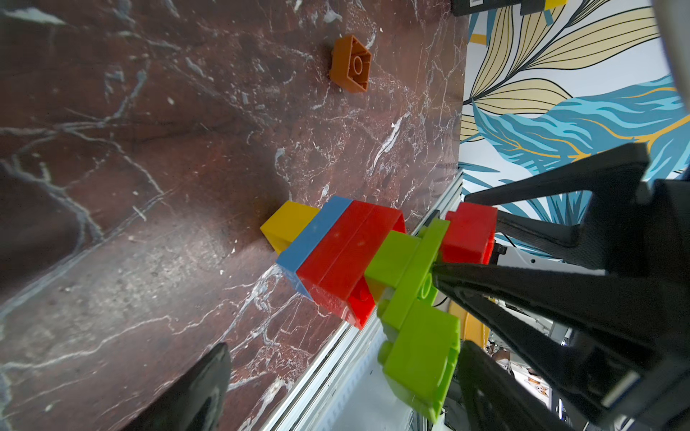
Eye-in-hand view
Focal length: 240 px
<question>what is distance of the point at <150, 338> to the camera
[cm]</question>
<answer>The camera is 14.2 centimeters from the point at <150, 338>.</answer>
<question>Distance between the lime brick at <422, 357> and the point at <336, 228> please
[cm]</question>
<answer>approx 8.5 centimeters</answer>
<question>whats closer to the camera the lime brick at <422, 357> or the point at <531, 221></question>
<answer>The lime brick at <422, 357>.</answer>
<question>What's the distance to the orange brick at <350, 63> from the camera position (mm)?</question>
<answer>Roughly 209 millimeters from the viewpoint.</answer>
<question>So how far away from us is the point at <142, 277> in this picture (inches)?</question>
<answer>I'd say 5.2 inches.</answer>
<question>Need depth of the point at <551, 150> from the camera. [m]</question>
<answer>That's 0.546 meters.</answer>
